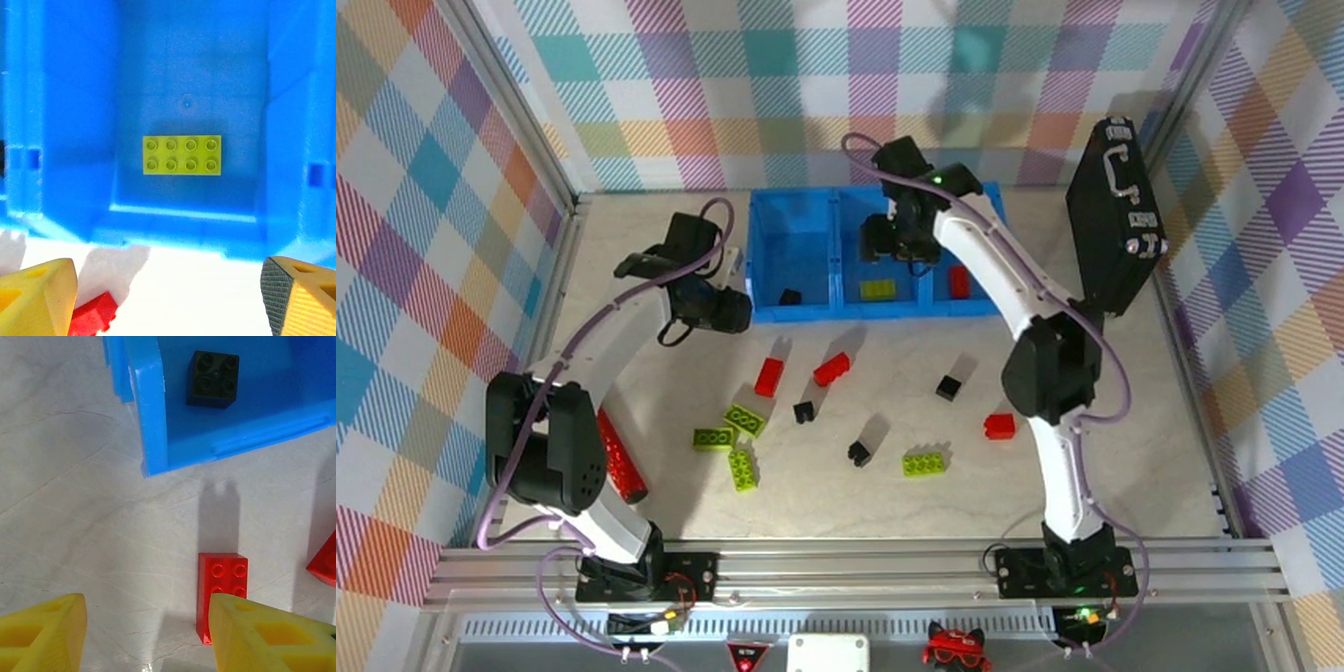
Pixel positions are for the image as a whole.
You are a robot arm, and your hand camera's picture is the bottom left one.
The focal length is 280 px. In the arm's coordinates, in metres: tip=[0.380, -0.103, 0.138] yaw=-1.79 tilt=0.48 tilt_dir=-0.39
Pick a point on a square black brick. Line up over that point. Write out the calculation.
Square black brick: pixel (212, 379)
Going straight down, the gripper lands at: (132, 554)
Offset right in the image ≈ 0.055 m
Offset up in the image ≈ 0.124 m
Image right, in the arm's axes = (cos(yaw), sin(yaw)) = (cos(-1.79), sin(-1.79)) = (-0.217, -0.976)
Image up, in the arm's axes = (-sin(yaw), cos(yaw)) = (0.976, -0.217)
Move = offset right * image right + offset up * image up = 0.055 * (-0.217, -0.976) + 0.124 * (0.976, -0.217) = (0.109, -0.081) m
Target = tip + move = (0.380, -0.103) + (0.109, -0.081) = (0.489, -0.184) m
Distance to move = sqrt(0.109^2 + (-0.081)^2) = 0.136 m
Already lined up (within 0.02 m)? 0.136 >= 0.02, so no
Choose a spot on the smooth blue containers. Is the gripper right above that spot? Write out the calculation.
Smooth blue containers: pixel (152, 420)
Going straight down, the gripper lands at: (132, 554)
Offset right in the image ≈ 0.005 m
Offset up in the image ≈ 0.073 m
Image right, in the arm's axes = (cos(yaw), sin(yaw)) = (cos(-1.79), sin(-1.79)) = (-0.217, -0.976)
Image up, in the arm's axes = (-sin(yaw), cos(yaw)) = (0.976, -0.217)
Move = offset right * image right + offset up * image up = 0.005 * (-0.217, -0.976) + 0.073 * (0.976, -0.217) = (0.070, -0.021) m
Target = tip + move = (0.380, -0.103) + (0.070, -0.021) = (0.450, -0.124) m
Distance to move = sqrt(0.070^2 + (-0.021)^2) = 0.073 m
Lined up (within 0.02 m)? 0.073 >= 0.02, so no
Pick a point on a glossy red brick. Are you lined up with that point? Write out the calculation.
Glossy red brick: pixel (227, 578)
Going straight down, the gripper lands at: (132, 554)
Offset right in the image ≈ 0.065 m
Offset up in the image ≈ -0.015 m
Image right, in the arm's axes = (cos(yaw), sin(yaw)) = (cos(-1.79), sin(-1.79)) = (-0.217, -0.976)
Image up, in the arm's axes = (-sin(yaw), cos(yaw)) = (0.976, -0.217)
Move = offset right * image right + offset up * image up = 0.065 * (-0.217, -0.976) + (-0.015) * (0.976, -0.217) = (-0.029, -0.060) m
Target = tip + move = (0.380, -0.103) + (-0.029, -0.060) = (0.351, -0.163) m
Distance to move = sqrt((-0.029)^2 + (-0.060)^2) = 0.067 m
Lined up (within 0.02 m)? 0.067 >= 0.02, so no
